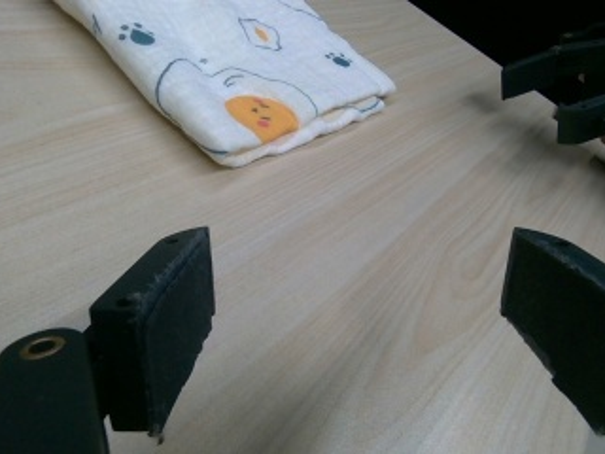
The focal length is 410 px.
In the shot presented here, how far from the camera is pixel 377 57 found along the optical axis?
312mm

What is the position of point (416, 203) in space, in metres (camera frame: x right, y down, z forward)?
(0.059, -0.012, 0.210)

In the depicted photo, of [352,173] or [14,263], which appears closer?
[14,263]

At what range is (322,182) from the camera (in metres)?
0.20

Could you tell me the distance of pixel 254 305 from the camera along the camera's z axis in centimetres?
14.2

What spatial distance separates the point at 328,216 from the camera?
0.598 ft

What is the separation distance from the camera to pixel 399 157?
0.23 meters

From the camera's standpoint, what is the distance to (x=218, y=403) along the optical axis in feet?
0.39

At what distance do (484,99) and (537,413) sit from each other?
260 mm

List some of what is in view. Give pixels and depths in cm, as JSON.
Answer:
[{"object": "cloth", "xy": [233, 65], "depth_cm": 21.1}]

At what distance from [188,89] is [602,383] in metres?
0.17

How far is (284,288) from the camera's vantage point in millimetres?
151

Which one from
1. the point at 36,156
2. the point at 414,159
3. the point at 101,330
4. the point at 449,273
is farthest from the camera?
the point at 414,159

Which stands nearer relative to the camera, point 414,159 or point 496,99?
point 414,159

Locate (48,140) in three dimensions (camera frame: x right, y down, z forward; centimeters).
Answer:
(-9.6, -3.2, 15.9)

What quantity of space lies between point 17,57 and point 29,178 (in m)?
0.07

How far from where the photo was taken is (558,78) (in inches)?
11.28

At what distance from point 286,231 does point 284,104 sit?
73 mm
